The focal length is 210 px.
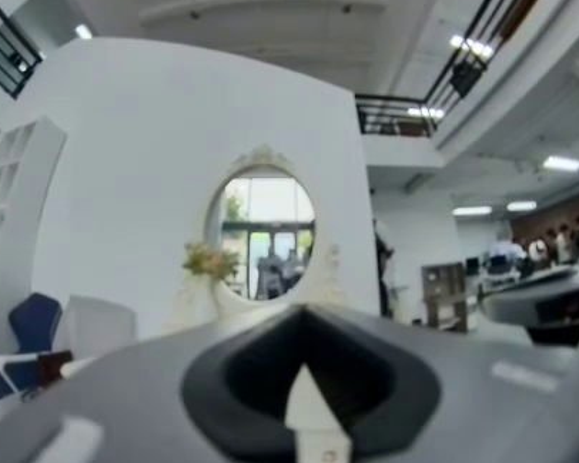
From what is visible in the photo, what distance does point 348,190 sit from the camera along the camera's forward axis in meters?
0.91

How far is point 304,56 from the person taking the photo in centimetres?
419.1

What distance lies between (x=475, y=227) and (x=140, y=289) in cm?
623.1

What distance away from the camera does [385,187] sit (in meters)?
3.79

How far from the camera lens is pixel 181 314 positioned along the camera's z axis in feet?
2.52

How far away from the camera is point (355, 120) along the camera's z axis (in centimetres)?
98.6

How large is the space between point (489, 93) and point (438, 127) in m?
0.97

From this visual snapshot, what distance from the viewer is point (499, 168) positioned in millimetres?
2757

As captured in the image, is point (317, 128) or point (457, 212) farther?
point (457, 212)

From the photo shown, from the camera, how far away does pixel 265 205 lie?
92.8 centimetres

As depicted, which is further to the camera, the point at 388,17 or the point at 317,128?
the point at 388,17

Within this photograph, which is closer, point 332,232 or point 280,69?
point 332,232

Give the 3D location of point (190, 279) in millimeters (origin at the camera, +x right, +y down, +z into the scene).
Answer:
(-369, 187, 772)

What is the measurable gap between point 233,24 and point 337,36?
2438mm

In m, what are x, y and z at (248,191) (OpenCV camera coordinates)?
(-0.183, -0.176, 0.939)

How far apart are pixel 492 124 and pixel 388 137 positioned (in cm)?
133.3

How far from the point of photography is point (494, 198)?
426.4 centimetres

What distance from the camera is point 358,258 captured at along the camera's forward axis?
2.781 ft

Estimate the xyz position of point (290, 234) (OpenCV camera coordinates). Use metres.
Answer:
(0.003, 0.013, 0.901)

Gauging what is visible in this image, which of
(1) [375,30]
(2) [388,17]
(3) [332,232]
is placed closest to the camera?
(3) [332,232]

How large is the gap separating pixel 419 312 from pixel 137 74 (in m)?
4.87

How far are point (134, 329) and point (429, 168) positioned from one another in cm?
344.5

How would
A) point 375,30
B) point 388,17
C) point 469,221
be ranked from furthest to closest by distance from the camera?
point 469,221 → point 375,30 → point 388,17
